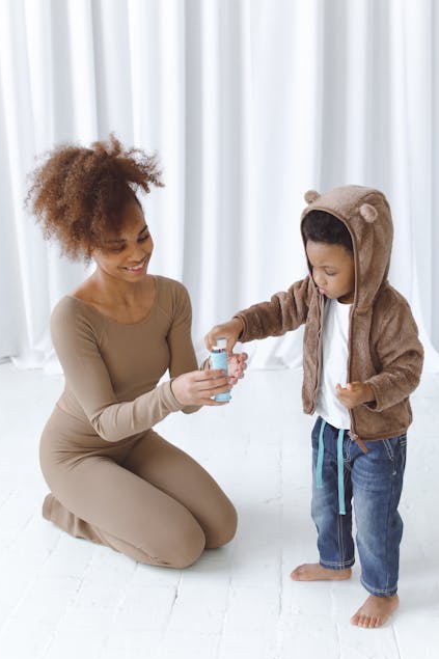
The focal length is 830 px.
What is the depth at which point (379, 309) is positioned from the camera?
1704 millimetres

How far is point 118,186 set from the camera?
193cm

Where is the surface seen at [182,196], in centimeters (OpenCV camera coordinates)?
(-17, -59, 364)

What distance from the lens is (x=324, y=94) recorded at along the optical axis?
11.9 feet

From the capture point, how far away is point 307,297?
6.19 feet

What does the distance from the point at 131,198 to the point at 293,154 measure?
181cm

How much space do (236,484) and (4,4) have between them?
233cm

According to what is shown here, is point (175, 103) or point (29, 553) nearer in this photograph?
point (29, 553)

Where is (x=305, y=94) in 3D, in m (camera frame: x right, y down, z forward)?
(0.37, -1.01, 3.52)

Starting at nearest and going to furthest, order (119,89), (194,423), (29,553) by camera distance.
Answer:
(29,553), (194,423), (119,89)

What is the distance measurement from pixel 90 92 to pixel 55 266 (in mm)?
778

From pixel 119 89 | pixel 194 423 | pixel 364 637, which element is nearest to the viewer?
pixel 364 637

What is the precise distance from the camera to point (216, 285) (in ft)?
12.4

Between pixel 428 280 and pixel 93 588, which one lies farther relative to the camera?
pixel 428 280

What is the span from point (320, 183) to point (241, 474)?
1.60 m

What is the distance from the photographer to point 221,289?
150 inches

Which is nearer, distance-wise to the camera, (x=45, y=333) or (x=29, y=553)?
(x=29, y=553)

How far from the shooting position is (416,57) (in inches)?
137

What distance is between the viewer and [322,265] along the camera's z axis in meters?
1.68

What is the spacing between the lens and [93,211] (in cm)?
189

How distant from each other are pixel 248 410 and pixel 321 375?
136cm

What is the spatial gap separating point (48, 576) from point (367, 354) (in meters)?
0.96

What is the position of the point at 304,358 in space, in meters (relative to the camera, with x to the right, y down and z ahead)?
(0.19, 0.07, 1.87)
